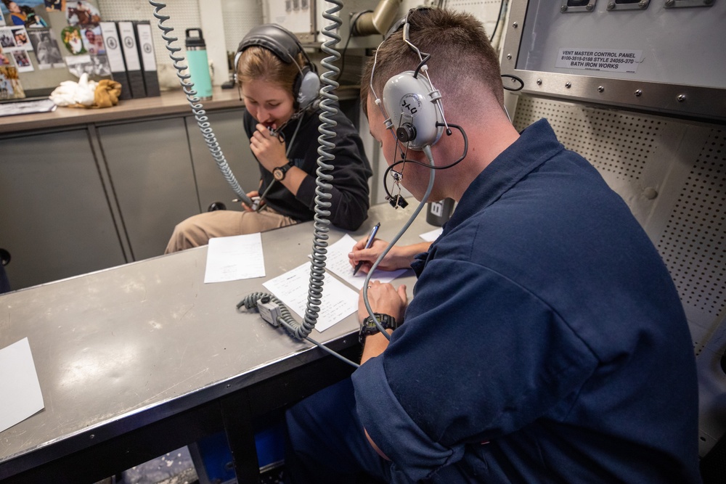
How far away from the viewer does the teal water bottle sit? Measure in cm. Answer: Roughly 191.0 cm
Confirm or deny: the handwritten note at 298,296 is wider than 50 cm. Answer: No
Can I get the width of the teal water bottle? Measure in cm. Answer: Roughly 8.3 cm
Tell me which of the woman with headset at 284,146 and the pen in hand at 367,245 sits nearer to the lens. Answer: The pen in hand
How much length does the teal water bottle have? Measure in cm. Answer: Roughly 31.1 cm
